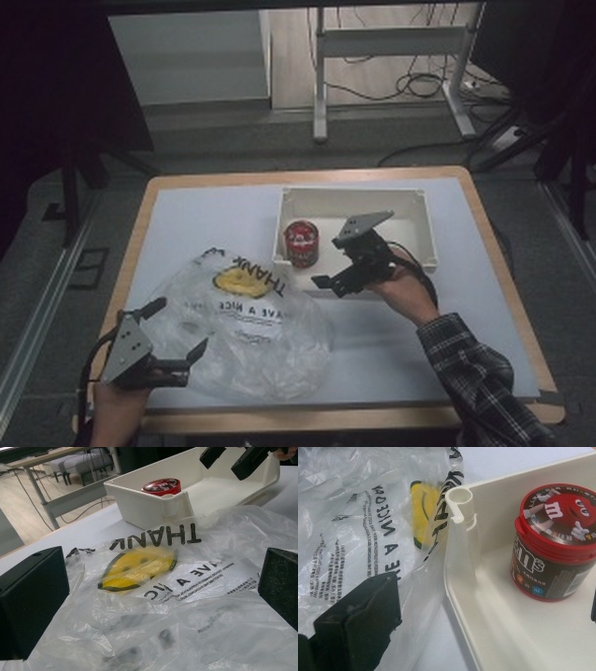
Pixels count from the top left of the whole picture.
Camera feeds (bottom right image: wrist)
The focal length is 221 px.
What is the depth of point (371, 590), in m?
0.068
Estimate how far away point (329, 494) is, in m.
0.229
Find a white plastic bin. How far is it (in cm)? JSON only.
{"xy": [465, 579], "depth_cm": 17.9}
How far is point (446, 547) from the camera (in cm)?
15.8
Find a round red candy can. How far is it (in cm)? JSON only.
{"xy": [562, 543], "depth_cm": 13.3}
